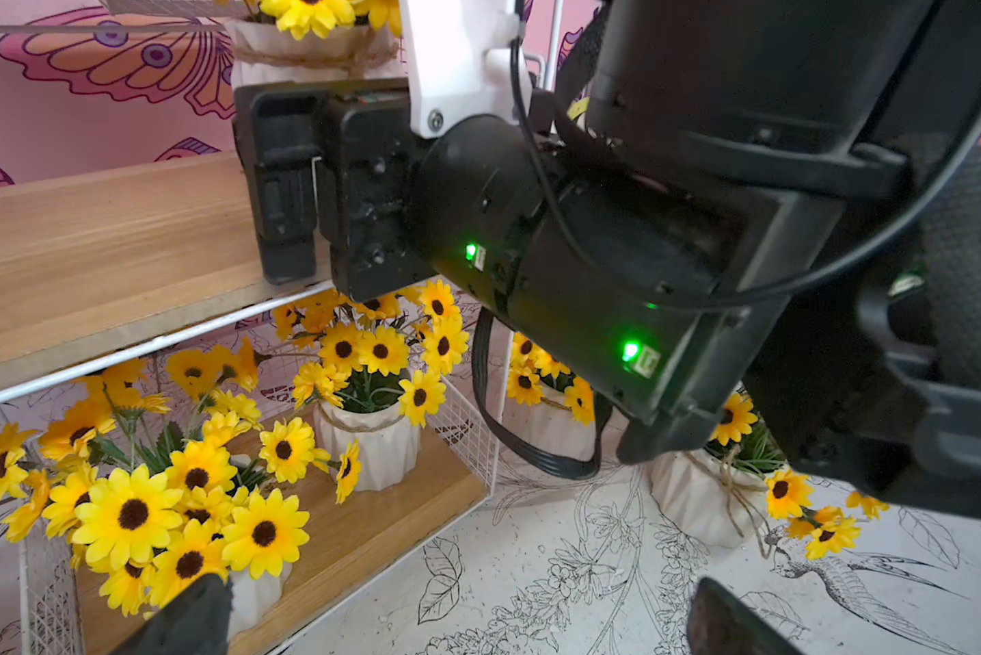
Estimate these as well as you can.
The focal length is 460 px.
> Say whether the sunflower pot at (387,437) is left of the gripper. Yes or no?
Yes.
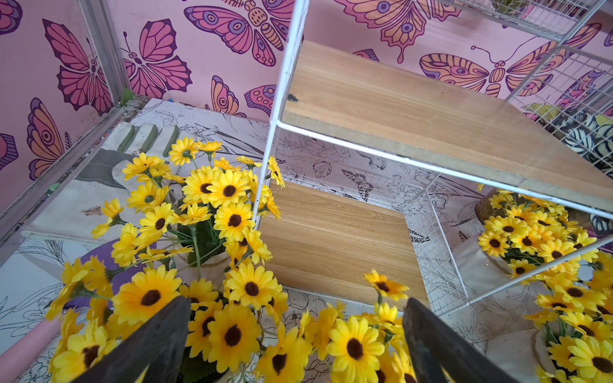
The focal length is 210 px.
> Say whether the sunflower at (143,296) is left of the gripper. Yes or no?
Yes.
